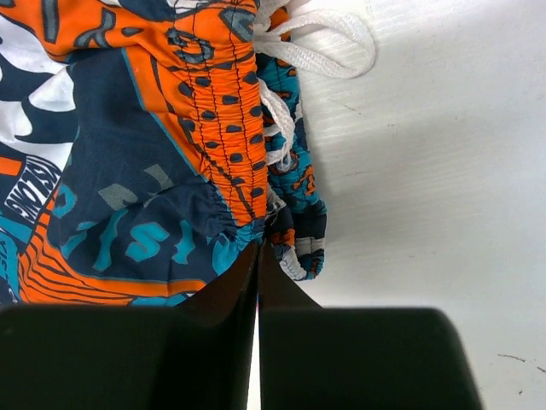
The distance from the surface at (128, 17) to the loose drawstring seen at (316, 47) is 0.08 meters.
The gathered waistband seen at (217, 111) and the surface at (520, 287) are 0.18 meters apart.
Seen from the camera, the loose drawstring seen at (316, 47) lies at a depth of 0.14 meters.
The gathered waistband seen at (217, 111) lies at roughly 0.14 meters from the camera.
Comparing the surface at (69, 123) with the surface at (128, 17), the nearer to the camera is the surface at (128, 17).
Between the surface at (69, 123) and the surface at (412, 143), the distance is 0.17 meters.
